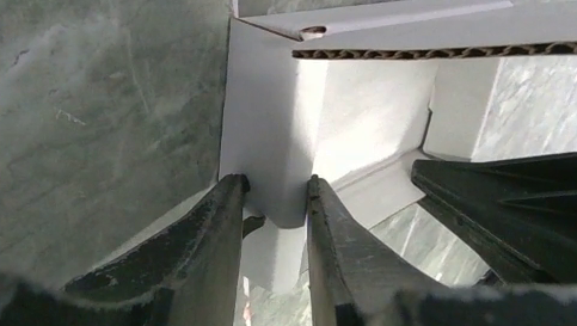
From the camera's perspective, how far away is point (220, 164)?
0.157 m

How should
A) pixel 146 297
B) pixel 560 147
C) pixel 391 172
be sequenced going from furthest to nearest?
pixel 560 147 > pixel 391 172 > pixel 146 297

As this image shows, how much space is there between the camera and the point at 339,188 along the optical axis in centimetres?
20.4

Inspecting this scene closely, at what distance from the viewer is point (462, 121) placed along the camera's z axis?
229 millimetres

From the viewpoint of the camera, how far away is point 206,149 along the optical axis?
150mm

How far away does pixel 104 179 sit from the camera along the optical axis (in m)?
0.129

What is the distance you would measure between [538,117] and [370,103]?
0.825 feet

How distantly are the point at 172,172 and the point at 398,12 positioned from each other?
84 mm

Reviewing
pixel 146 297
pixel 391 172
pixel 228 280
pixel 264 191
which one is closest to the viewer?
pixel 146 297

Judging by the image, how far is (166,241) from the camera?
9.6cm

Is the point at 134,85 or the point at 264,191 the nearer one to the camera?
the point at 134,85

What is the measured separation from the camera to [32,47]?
4.03 inches

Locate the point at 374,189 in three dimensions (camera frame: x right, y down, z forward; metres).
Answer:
(0.036, 0.011, 0.215)

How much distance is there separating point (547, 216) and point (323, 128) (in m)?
0.097

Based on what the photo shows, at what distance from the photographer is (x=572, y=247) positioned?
0.177 metres

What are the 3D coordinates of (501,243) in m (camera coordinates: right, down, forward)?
(0.081, 0.030, 0.197)

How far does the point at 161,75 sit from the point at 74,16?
0.089ft

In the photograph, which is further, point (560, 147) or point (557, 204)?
point (560, 147)

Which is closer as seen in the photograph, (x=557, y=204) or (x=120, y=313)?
(x=120, y=313)

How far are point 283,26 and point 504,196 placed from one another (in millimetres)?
128

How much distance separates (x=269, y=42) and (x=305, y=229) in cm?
5.7

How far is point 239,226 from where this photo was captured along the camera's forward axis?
0.447 feet

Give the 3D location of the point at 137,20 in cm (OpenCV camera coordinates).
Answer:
(-3.4, -3.3, 11.6)
